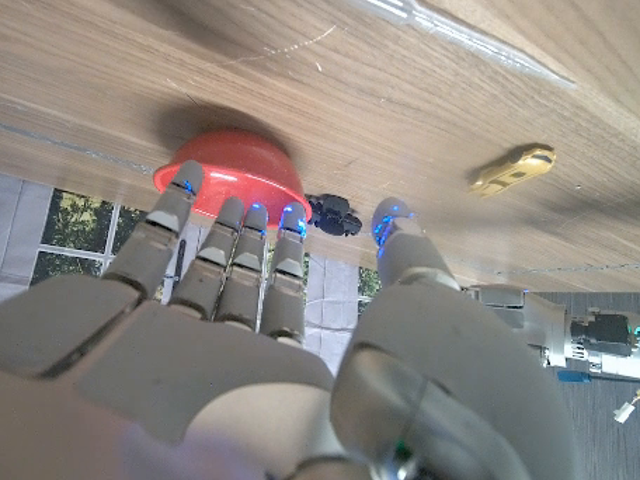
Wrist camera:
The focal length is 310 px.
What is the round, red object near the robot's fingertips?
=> It is a red bowl.
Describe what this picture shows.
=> A grey robotic hand with blue lights on its fingertips reaches toward a wooden surface holding a red bowl, a small black object and a small yellow object, with windows and a grey floor in the background.
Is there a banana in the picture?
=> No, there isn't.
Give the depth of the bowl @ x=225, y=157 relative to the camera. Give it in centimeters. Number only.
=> 25.0
